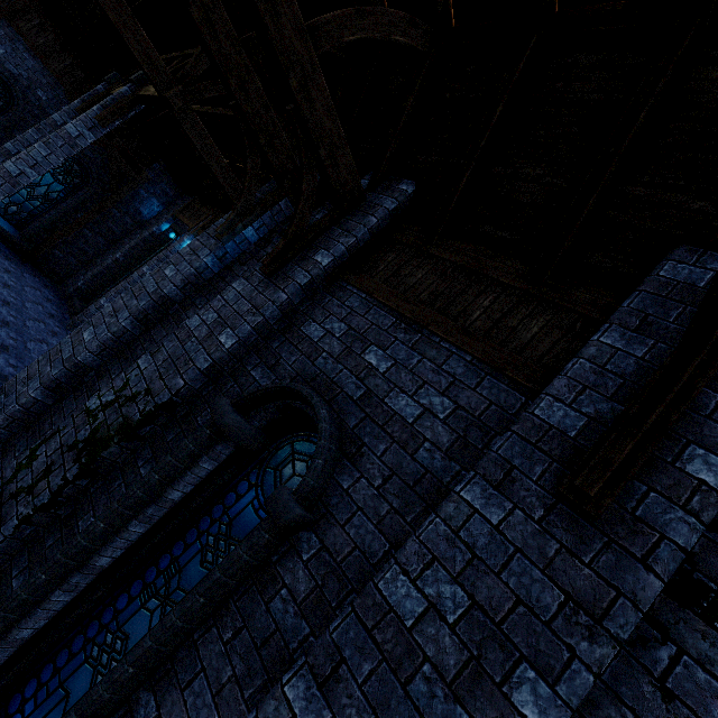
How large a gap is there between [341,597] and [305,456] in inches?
57.9

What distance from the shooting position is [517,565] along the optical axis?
6.51ft

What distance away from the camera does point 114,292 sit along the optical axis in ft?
44.7

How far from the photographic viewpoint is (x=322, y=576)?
257cm

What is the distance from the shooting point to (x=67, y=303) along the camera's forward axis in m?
15.2

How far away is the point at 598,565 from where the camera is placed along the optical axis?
6.13 feet

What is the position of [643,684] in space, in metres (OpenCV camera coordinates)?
(1.41, 1.61, 1.78)

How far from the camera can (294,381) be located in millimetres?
3744

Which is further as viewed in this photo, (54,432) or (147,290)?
(147,290)

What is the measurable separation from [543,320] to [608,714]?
8.27 feet

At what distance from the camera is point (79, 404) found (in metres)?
4.88

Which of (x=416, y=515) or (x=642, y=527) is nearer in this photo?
(x=642, y=527)

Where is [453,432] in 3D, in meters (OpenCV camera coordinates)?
(0.75, 0.58, 2.84)

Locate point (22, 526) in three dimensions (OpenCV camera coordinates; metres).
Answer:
(-3.39, 1.69, 3.62)

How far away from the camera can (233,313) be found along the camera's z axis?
4.34 metres

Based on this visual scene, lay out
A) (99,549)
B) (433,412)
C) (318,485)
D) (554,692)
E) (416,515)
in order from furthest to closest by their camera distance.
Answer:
(99,549)
(433,412)
(318,485)
(416,515)
(554,692)

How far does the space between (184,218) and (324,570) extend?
16654 millimetres

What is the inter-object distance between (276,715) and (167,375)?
10.7 ft

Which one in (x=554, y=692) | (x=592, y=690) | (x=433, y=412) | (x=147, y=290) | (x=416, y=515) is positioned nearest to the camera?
(x=554, y=692)

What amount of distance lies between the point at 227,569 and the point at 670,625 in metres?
2.66

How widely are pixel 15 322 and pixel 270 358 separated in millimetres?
11132

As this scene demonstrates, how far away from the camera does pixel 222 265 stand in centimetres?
567

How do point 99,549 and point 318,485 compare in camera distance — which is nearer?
point 318,485
